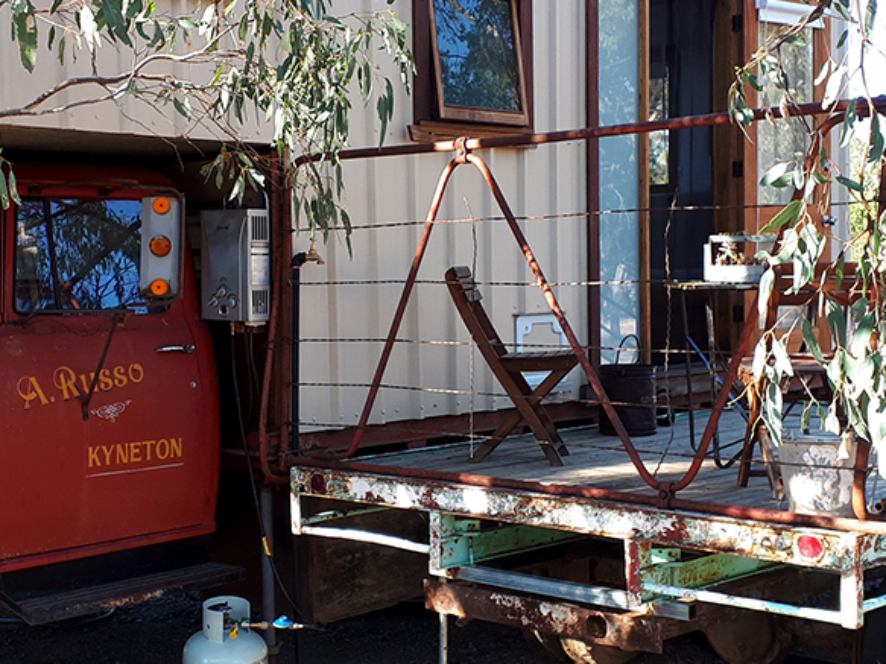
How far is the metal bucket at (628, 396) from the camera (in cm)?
678.9
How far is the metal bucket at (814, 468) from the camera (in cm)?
444.1
